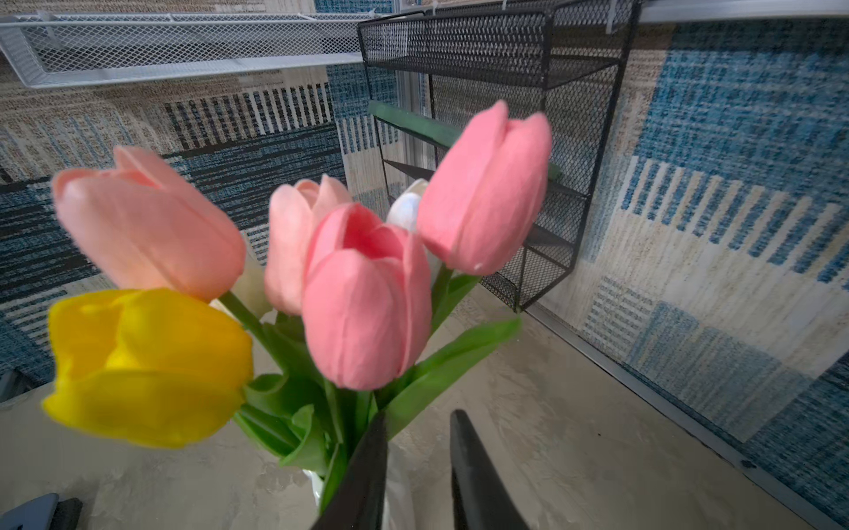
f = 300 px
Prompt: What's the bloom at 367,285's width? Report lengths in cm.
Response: It's about 3 cm across.

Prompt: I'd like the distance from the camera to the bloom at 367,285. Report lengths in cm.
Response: The depth is 6 cm.

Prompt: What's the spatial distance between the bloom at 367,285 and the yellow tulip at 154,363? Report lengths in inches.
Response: Approximately 2 in.

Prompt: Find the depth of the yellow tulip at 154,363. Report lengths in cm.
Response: I'd estimate 6 cm.

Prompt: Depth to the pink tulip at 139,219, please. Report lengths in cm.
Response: I'd estimate 7 cm.

